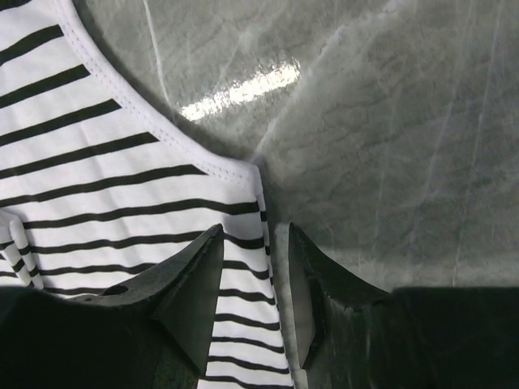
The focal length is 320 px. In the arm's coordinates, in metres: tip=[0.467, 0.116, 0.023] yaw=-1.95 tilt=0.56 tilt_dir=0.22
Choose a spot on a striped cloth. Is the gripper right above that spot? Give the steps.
Striped cloth: at (109, 190)
Spot straight below the gripper: (258, 227)
Offset right in the picture ≈ -0.088 m
Offset up in the picture ≈ 0.007 m
Picture right, in the arm's axes = (cos(yaw), sin(yaw)) = (cos(-1.95), sin(-1.95)) = (-0.370, -0.929)
Picture up, in the arm's axes = (-sin(yaw), cos(yaw)) = (0.929, -0.370)
Move = offset right × picture right + offset up × picture up = -0.088 × (-0.370, -0.929) + 0.007 × (0.929, -0.370) = (0.039, 0.079) m
Goal = tip + move = (0.467, 0.116) + (0.039, 0.079) = (0.506, 0.195) m
Length of the move = √(0.039² + 0.079²) = 0.088 m
Lined up (within 0.02 m)? 0.088 ≥ 0.02, so no
